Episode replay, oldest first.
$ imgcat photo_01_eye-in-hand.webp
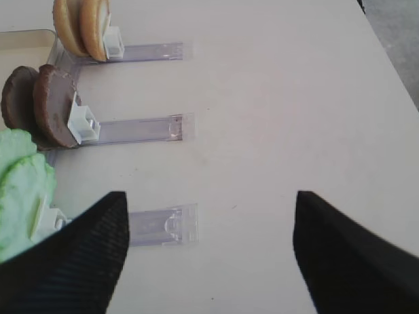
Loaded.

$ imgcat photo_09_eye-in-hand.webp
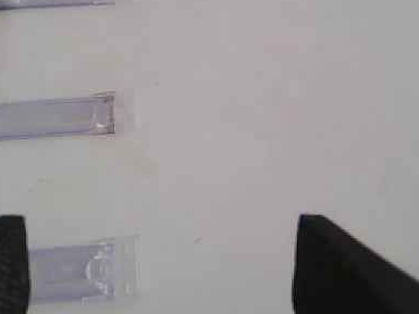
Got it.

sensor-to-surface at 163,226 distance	0.352 metres.
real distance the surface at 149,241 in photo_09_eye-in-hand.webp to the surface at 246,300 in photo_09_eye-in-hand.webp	0.071 metres.
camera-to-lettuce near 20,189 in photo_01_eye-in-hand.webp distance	0.270 metres.
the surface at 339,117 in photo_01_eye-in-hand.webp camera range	0.407 metres.
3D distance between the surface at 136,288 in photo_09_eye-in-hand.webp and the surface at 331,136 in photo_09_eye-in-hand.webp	0.180 metres.
